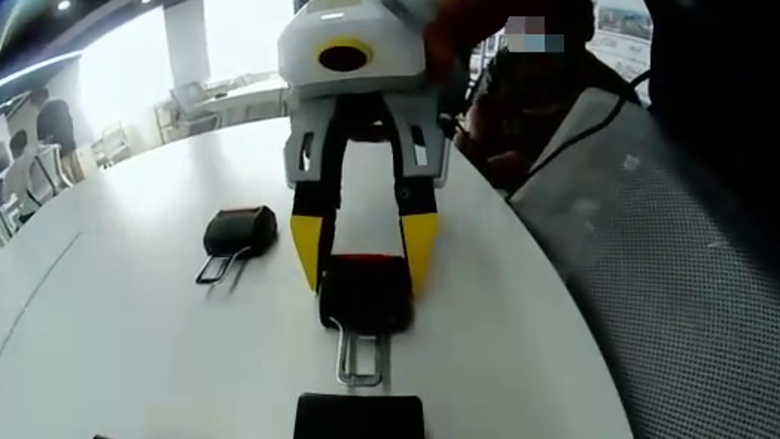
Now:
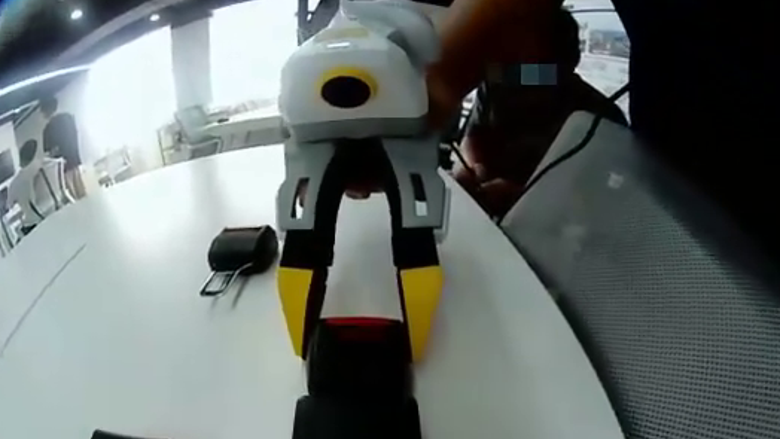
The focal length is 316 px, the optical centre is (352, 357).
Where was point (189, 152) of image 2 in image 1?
[188, 128]
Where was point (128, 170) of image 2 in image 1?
[126, 150]
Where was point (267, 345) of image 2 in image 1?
[266, 335]
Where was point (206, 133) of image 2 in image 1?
[204, 109]
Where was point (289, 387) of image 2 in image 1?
[291, 382]
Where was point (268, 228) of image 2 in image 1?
[265, 208]
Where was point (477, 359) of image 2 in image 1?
[484, 348]
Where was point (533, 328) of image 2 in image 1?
[543, 314]
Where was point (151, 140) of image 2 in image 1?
[148, 119]
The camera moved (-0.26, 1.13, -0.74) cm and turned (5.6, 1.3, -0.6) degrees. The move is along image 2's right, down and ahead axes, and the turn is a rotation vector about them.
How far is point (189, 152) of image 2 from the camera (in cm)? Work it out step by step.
Same point in image 1: (188, 128)
Lens distortion: too large to triangulate
Depth ≈ 165.8 cm
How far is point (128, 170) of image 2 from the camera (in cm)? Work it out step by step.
Same point in image 1: (126, 150)
Lens distortion: too large to triangulate
Depth ≈ 273.5 cm
